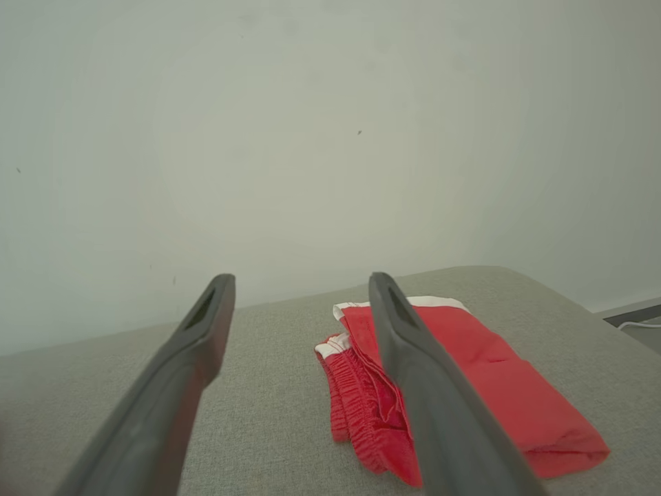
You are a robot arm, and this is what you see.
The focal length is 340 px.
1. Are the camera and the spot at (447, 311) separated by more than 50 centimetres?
No.
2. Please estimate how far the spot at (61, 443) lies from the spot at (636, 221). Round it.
100 centimetres.
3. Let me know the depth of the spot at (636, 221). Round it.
72 centimetres.
